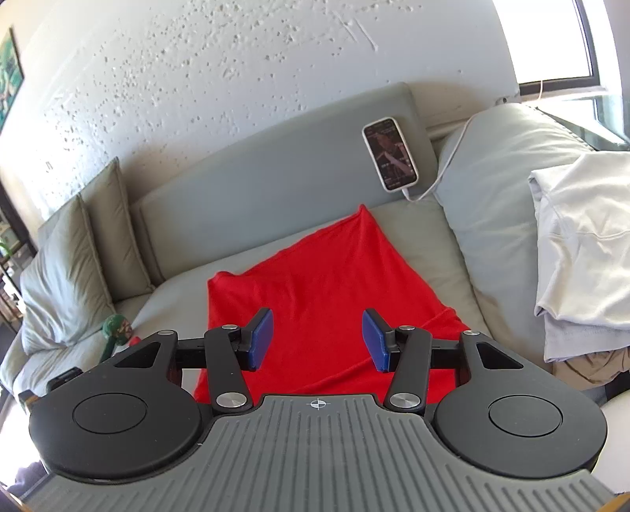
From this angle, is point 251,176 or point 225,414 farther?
point 251,176

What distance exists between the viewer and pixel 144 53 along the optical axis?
0.632 m

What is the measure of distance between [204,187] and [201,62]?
0.373 m

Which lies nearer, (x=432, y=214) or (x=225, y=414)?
(x=225, y=414)

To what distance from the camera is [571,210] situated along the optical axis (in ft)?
0.744

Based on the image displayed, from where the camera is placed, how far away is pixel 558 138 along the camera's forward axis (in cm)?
36.9

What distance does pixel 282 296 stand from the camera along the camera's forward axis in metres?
0.514

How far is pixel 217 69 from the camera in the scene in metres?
0.675

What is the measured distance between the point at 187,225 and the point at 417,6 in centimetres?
89.0

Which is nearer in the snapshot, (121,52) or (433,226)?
(433,226)

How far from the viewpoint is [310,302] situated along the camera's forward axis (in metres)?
0.478

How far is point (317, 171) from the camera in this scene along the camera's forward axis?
67.5cm

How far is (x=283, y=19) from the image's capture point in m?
0.586

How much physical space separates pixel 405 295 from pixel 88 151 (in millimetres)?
1204

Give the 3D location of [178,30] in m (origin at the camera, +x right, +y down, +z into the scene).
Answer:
(-0.415, -0.633, 0.596)

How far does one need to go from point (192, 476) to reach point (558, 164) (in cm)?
51.1

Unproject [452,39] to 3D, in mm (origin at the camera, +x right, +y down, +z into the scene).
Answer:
(342, -548, 570)

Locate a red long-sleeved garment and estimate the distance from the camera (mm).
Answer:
(327, 292), 481 mm

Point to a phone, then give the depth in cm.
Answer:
(390, 154), 61.2 cm
